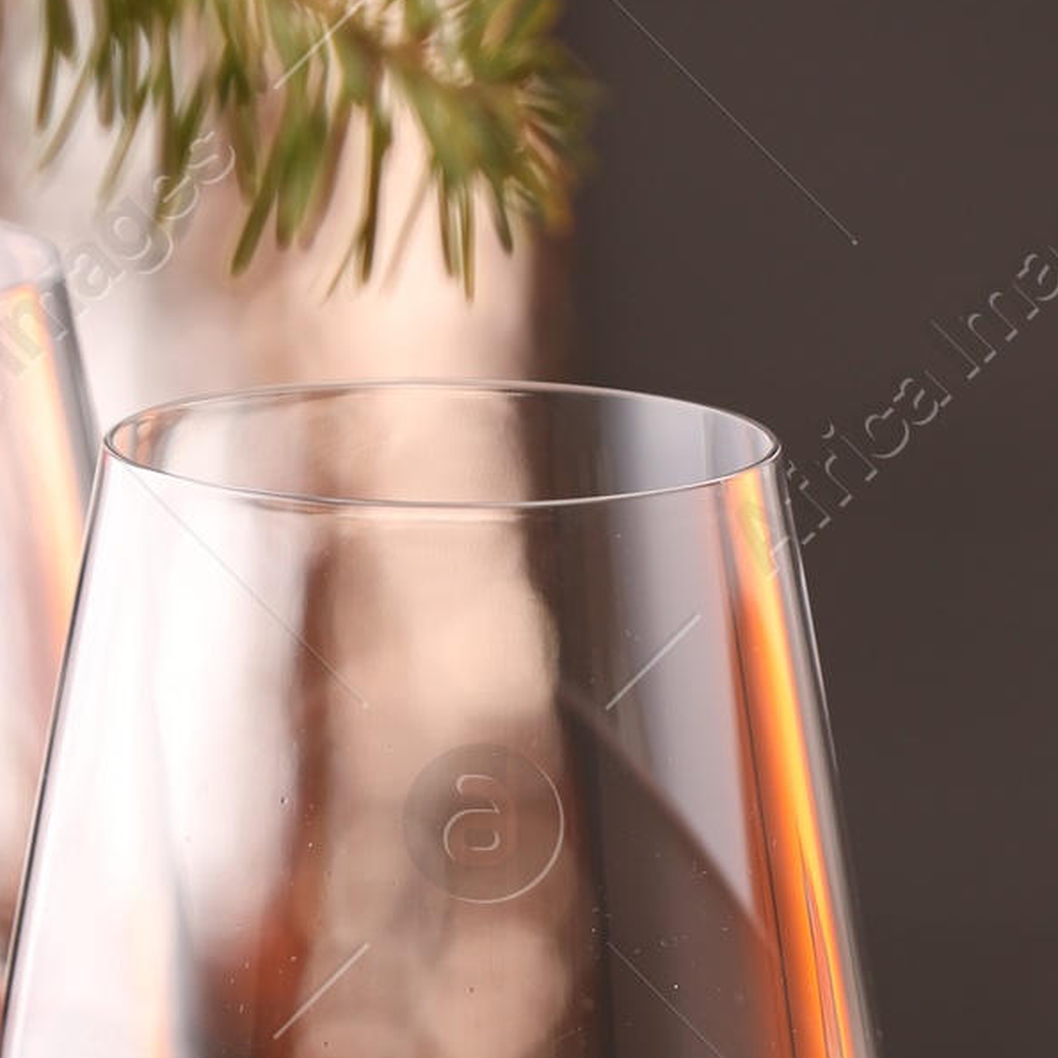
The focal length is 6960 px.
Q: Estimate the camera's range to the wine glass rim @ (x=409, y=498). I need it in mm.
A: About 600 mm from the camera.
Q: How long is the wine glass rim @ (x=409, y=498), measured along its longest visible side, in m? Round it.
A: I'd guess 0.06 m.
